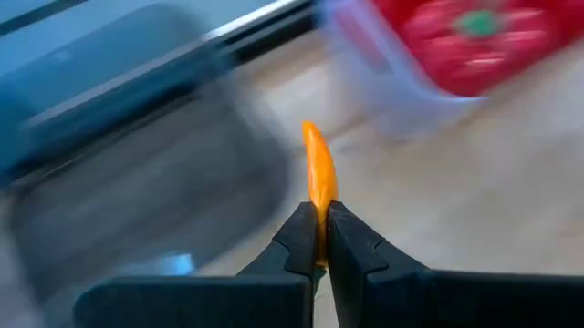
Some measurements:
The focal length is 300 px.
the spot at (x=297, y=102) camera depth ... 0.234 metres
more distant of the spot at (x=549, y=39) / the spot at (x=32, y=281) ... The spot at (x=32, y=281)
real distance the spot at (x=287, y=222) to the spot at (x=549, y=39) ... 0.182 metres
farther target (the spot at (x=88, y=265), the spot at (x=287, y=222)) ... The spot at (x=88, y=265)
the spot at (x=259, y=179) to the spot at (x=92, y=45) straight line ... 0.186 metres
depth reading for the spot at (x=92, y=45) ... 0.247 metres
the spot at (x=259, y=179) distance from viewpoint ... 0.216 metres
